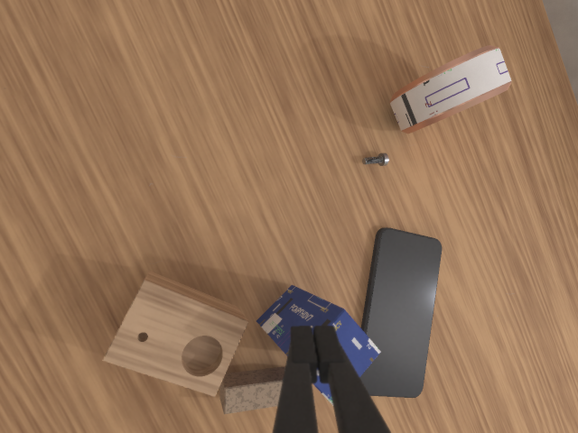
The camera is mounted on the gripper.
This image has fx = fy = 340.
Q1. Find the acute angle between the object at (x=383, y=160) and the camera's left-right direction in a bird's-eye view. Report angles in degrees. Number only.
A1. 8

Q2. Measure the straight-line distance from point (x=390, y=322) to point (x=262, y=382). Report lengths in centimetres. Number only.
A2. 12.1

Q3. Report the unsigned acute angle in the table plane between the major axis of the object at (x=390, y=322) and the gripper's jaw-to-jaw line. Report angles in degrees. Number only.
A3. 79

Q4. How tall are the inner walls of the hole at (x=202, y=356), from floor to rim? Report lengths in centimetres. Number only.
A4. 1.2

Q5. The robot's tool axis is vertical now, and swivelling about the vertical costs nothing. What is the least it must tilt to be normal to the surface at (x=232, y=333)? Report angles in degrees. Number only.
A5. 0

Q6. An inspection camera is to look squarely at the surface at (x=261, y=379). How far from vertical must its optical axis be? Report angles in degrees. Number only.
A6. 88

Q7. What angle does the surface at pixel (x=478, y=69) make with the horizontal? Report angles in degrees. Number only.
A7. 14

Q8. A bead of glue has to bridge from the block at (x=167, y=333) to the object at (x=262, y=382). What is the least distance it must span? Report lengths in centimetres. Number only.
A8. 1.0

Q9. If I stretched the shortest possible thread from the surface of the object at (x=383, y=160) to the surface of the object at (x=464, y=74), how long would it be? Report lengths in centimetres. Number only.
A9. 2.2

